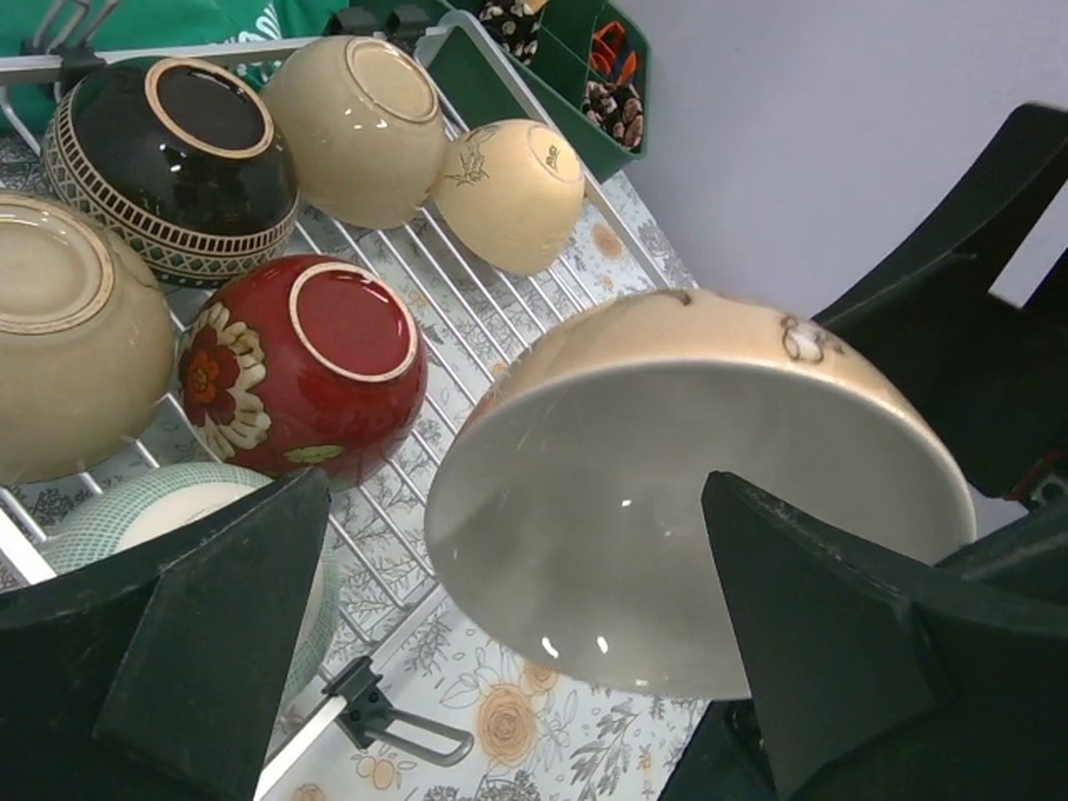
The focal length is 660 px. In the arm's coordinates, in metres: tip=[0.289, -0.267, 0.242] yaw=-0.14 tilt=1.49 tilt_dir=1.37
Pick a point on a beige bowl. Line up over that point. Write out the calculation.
Beige bowl: at (509, 187)
Spot straight below the gripper: (514, 485)
Offset right in the image ~ 0.075 m
Offset up in the image ~ 0.279 m
Image right, in the arm's axes = (cos(yaw), sin(yaw)) = (cos(-0.14), sin(-0.14)) = (0.990, -0.140)
Image up, in the arm's axes = (-sin(yaw), cos(yaw)) = (0.140, 0.990)
Move = offset right * image right + offset up * image up = 0.075 * (0.990, -0.140) + 0.279 * (0.140, 0.990) = (0.113, 0.266) m
New position = tip + move = (0.289, -0.267) + (0.113, 0.266) = (0.402, -0.001) m
Length of the move = sqrt(0.113**2 + 0.266**2) = 0.289 m
Lined up before moving (within 0.02 m)? 0.289 >= 0.02, so no
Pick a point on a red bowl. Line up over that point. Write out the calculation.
Red bowl: at (302, 366)
Spot straight below the gripper: (514, 485)
Offset right in the image ~ -0.024 m
Offset up in the image ~ 0.091 m
Image right, in the arm's axes = (cos(yaw), sin(yaw)) = (cos(-0.14), sin(-0.14)) = (0.990, -0.140)
Image up, in the arm's axes = (-sin(yaw), cos(yaw)) = (0.140, 0.990)
Move = offset right * image right + offset up * image up = -0.024 * (0.990, -0.140) + 0.091 * (0.140, 0.990) = (-0.011, 0.093) m
New position = tip + move = (0.289, -0.267) + (-0.011, 0.093) = (0.278, -0.174) m
Length of the move = sqrt((-0.011)**2 + 0.093**2) = 0.094 m
Lined up before moving (within 0.02 m)? 0.094 >= 0.02, so no
